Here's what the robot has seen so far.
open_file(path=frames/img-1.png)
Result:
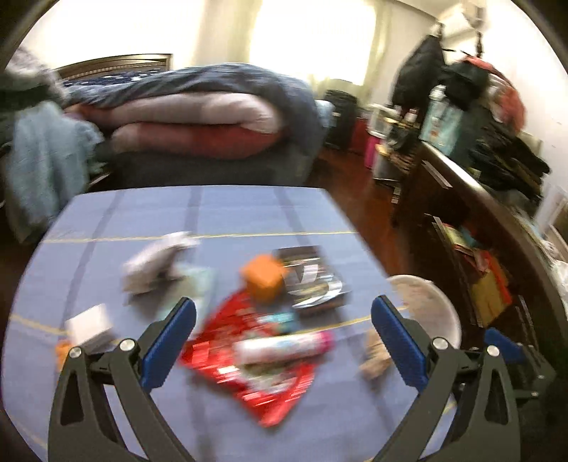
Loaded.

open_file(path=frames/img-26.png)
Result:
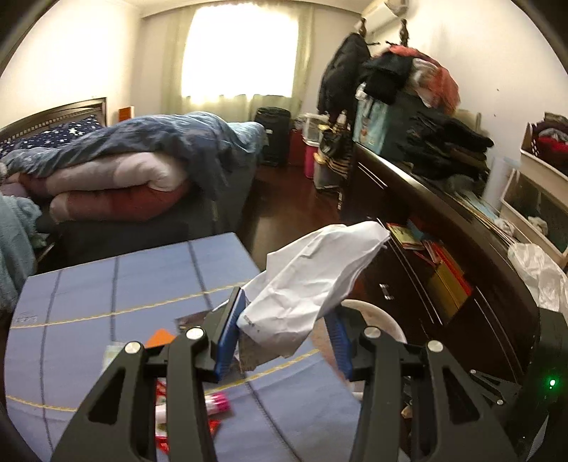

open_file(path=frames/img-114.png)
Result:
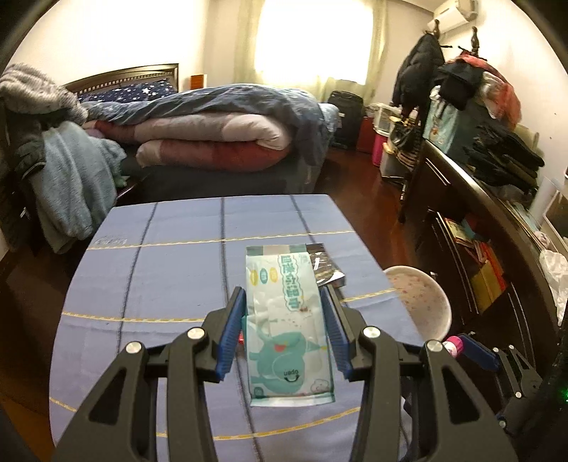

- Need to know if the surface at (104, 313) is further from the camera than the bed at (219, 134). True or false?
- false
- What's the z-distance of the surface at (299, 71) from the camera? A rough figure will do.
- 235 centimetres
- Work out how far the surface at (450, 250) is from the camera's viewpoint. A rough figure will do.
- 71 centimetres
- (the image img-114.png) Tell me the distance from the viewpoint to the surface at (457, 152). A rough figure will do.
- 76 centimetres
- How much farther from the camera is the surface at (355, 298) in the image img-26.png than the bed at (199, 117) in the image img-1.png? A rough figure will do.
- 56 centimetres
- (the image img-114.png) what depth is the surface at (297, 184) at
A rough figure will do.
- 62 centimetres
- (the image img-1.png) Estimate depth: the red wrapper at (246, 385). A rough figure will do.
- 15 centimetres
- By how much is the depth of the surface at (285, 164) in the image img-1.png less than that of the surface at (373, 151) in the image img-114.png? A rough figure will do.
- 178 centimetres
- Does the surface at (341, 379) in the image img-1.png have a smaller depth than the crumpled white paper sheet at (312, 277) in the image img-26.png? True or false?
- false
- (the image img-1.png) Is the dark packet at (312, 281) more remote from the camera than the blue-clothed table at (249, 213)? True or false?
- false
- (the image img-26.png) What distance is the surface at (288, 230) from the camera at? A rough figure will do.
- 149 centimetres
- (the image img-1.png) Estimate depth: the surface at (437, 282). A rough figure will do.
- 71 centimetres
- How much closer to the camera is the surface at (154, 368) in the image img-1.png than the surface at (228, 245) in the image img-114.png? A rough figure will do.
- 32 centimetres
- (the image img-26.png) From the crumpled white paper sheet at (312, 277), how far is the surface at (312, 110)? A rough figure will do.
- 304 centimetres
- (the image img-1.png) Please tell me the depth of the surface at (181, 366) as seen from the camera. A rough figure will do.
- 16 centimetres
